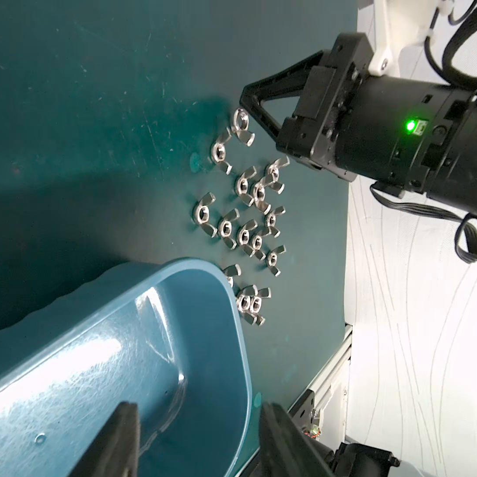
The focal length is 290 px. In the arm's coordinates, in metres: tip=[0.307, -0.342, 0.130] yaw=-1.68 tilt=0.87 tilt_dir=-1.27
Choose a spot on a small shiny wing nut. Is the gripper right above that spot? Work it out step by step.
Small shiny wing nut: at (241, 122)
Going straight down, the gripper lands at: (57, 324)
Error right in the picture ≈ 0.174 m
Error up in the picture ≈ 0.136 m
Picture right, in the arm's axes = (cos(yaw), sin(yaw)) = (cos(-1.68), sin(-1.68)) = (-0.109, -0.994)
Picture up, in the arm's axes = (-sin(yaw), cos(yaw)) = (0.994, -0.109)
Move = error right * picture right + error up * picture up = 0.174 * (-0.109, -0.994) + 0.136 * (0.994, -0.109) = (0.116, -0.188) m
New position = tip + move = (0.307, -0.342) + (0.116, -0.188) = (0.423, -0.530) m
Distance to move = sqrt(0.116^2 + (-0.188)^2) = 0.221 m
Lined up (within 0.02 m)? 0.221 >= 0.02, so no
